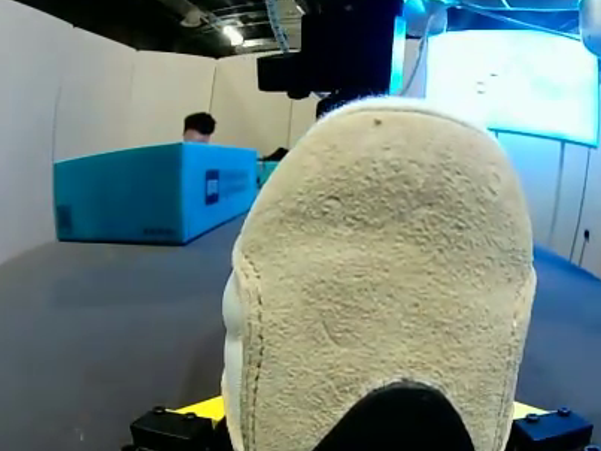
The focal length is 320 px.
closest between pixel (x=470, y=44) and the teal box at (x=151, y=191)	the teal box at (x=151, y=191)
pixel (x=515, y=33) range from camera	1.23 m
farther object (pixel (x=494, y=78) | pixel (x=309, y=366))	pixel (x=494, y=78)
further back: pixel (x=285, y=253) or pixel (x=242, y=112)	pixel (x=242, y=112)
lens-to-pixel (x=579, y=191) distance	1.66 m
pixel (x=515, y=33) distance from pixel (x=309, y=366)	2.00 m
